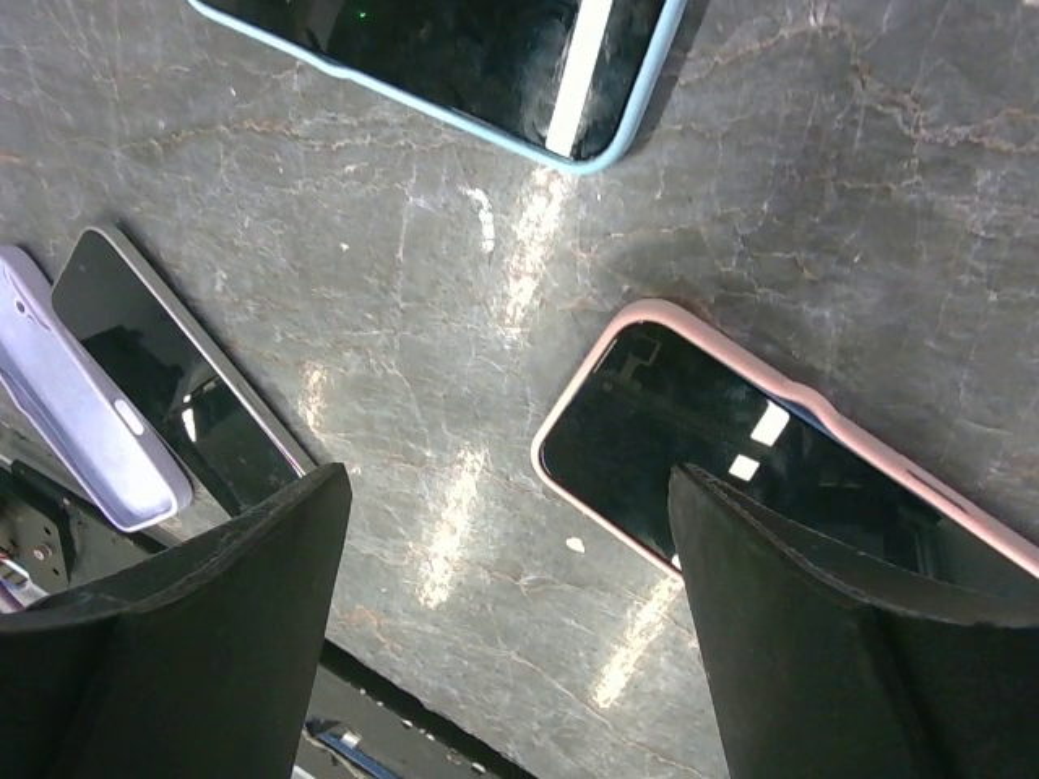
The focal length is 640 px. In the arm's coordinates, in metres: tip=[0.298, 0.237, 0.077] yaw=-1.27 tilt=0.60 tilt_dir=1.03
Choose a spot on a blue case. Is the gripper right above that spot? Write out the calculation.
Blue case: at (383, 88)
Going straight down, the gripper lands at: (582, 390)
Gap right in the picture ≈ -0.061 m
Gap up in the picture ≈ 0.084 m
Picture right, in the arm's axes = (cos(yaw), sin(yaw)) = (cos(-1.27), sin(-1.27)) = (0.296, -0.955)
Picture up, in the arm's axes = (-sin(yaw), cos(yaw)) = (0.955, 0.296)
Move = gap right · picture right + gap up · picture up = -0.061 · (0.296, -0.955) + 0.084 · (0.955, 0.296) = (0.062, 0.083) m
Goal = tip + move = (0.298, 0.237) + (0.062, 0.083) = (0.360, 0.320) m
Distance to move = √(0.062² + 0.083²) = 0.104 m
Lined up (within 0.02 m)? 0.104 ≥ 0.02, so no
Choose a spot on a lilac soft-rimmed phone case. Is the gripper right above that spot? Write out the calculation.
Lilac soft-rimmed phone case: at (124, 466)
Going straight down, the gripper lands at: (582, 390)
Gap right in the picture ≈ -0.255 m
Gap up in the picture ≈ -0.095 m
Picture right, in the arm's axes = (cos(yaw), sin(yaw)) = (cos(-1.27), sin(-1.27)) = (0.296, -0.955)
Picture up, in the arm's axes = (-sin(yaw), cos(yaw)) = (0.955, 0.296)
Move = gap right · picture right + gap up · picture up = -0.255 · (0.296, -0.955) + (-0.095) · (0.955, 0.296) = (-0.166, 0.215) m
Goal = tip + move = (0.298, 0.237) + (-0.166, 0.215) = (0.132, 0.452) m
Distance to move = √((-0.166)² + 0.215²) = 0.272 m
Lined up (within 0.02 m)? 0.272 ≥ 0.02, so no
